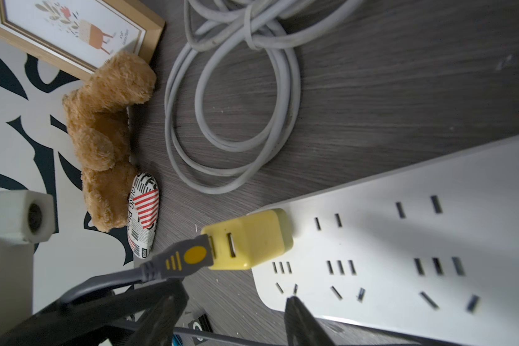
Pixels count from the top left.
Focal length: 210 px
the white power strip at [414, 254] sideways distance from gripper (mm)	right by 82
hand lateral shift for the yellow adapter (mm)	right by 9
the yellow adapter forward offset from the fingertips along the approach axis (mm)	29
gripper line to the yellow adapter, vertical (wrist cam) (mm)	up by 12
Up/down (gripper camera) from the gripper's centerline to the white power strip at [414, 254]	up
